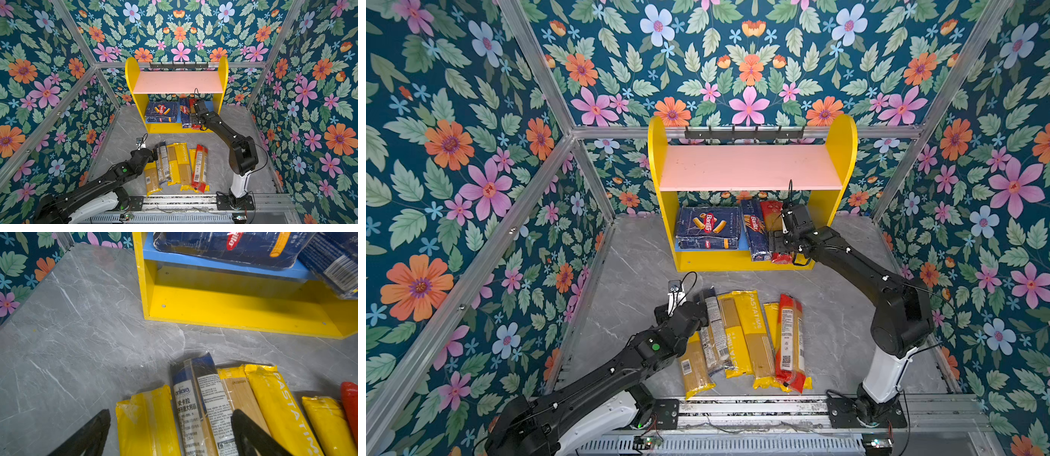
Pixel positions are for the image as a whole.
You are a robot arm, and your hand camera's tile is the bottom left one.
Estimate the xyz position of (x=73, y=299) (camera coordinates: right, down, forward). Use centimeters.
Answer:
(-24.7, -10.9, 31.5)

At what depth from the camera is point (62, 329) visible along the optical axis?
0.271 metres

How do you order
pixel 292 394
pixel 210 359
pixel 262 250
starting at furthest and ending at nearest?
pixel 292 394 > pixel 210 359 > pixel 262 250

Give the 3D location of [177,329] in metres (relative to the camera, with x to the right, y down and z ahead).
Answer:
(0.014, -0.035, 0.296)

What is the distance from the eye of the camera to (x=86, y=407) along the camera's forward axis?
206 millimetres

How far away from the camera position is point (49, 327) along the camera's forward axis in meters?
0.271

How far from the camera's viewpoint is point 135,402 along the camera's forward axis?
191 mm

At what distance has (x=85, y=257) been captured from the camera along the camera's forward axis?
15.84 inches

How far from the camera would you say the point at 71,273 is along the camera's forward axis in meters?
0.361

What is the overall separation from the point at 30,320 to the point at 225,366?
433 millimetres

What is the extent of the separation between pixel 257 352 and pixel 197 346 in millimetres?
142

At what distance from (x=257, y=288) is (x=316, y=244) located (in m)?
0.209

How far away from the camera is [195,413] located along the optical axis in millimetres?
184

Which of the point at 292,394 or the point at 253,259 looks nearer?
the point at 253,259

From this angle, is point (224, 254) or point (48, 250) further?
point (48, 250)

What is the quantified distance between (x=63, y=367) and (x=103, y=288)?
215 millimetres

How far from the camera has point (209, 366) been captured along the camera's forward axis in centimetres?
21.3
